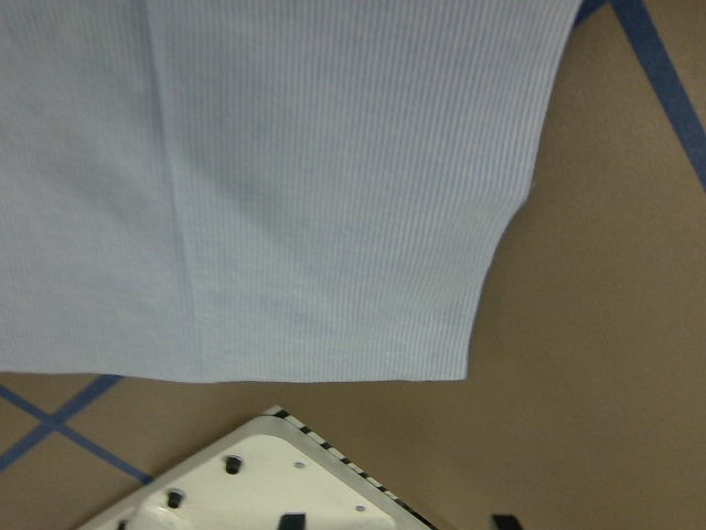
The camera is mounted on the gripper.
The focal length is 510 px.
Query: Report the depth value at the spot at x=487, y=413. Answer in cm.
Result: Approx. 31.5 cm
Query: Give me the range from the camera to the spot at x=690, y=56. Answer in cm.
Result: Approx. 20.3 cm
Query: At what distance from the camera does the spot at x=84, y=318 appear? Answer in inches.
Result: Approx. 10.8 in
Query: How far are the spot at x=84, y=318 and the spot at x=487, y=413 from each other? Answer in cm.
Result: Approx. 23.9 cm
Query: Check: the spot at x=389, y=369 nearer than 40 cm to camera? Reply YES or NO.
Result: YES
